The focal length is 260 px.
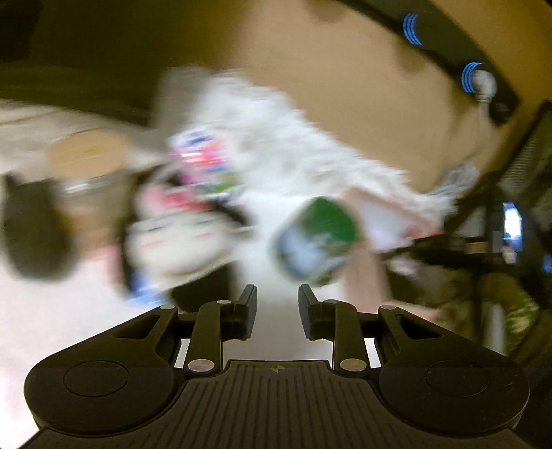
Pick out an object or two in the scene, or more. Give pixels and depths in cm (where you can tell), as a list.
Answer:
- green-topped container (317, 235): 24.2 cm
- white pouch (176, 242): 18.8 cm
- camouflage sleeve (511, 307)
- fluffy cloth (276, 138): 33.4 cm
- brown lid (86, 159): 15.6 cm
- white box (386, 221): 39.8 cm

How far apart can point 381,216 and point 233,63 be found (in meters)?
0.329

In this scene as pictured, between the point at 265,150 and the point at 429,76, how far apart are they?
0.969ft

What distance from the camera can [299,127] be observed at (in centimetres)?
34.2

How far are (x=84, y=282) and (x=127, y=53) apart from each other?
9.04 inches

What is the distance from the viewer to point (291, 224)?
0.266 metres

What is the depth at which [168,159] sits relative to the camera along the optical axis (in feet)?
1.023

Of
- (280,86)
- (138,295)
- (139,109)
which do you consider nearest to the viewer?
(138,295)

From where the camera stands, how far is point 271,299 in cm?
26.2

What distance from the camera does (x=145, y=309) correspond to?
0.661 ft

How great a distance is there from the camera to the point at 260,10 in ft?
0.850

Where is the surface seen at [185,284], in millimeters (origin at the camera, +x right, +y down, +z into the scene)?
(-74, 46, 192)

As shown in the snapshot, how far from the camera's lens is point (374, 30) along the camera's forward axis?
0.884ft

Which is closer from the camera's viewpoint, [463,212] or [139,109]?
[139,109]

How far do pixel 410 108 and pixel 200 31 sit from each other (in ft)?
1.140

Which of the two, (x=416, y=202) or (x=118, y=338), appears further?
(x=416, y=202)

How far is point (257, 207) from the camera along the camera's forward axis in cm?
34.9

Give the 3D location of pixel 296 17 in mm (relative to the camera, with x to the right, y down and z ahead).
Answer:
(26, -290, 266)
